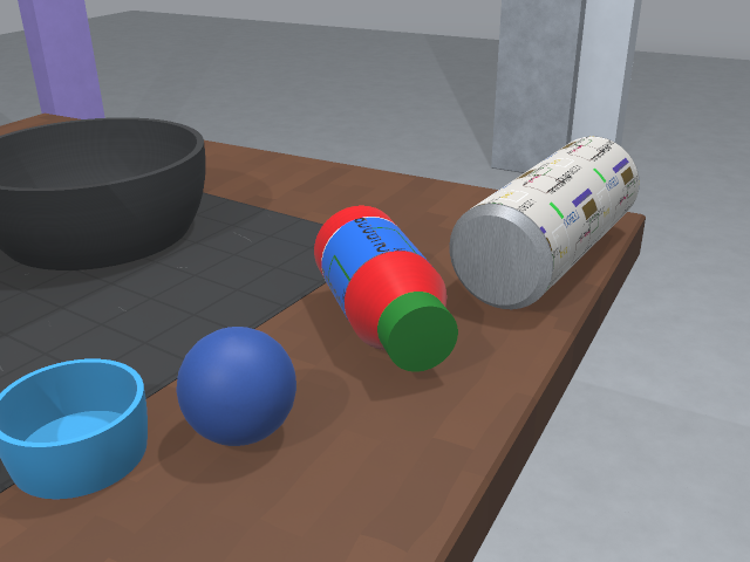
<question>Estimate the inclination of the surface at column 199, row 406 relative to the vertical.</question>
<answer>Approx. 12°</answer>
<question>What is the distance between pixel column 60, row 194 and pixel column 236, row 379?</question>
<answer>Approx. 17.8 cm</answer>
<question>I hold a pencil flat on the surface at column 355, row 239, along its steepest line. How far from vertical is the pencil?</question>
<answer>Approx. 63°</answer>
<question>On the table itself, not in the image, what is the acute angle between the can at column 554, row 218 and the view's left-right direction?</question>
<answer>Approx. 56°</answer>
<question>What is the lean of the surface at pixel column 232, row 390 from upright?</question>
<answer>Approx. 29°</answer>
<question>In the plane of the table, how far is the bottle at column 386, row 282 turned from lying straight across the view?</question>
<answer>Approx. 72°</answer>
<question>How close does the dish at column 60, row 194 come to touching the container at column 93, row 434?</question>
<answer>Approx. 11.9 cm</answer>
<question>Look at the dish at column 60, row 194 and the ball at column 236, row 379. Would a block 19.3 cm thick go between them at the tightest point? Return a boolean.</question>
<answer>False</answer>
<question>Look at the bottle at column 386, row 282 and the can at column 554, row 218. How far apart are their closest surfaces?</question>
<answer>Approx. 1.8 cm</answer>
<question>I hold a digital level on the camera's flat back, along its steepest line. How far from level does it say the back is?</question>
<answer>Approx. 63°</answer>
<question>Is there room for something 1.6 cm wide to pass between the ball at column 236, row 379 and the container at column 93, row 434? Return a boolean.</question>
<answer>False</answer>
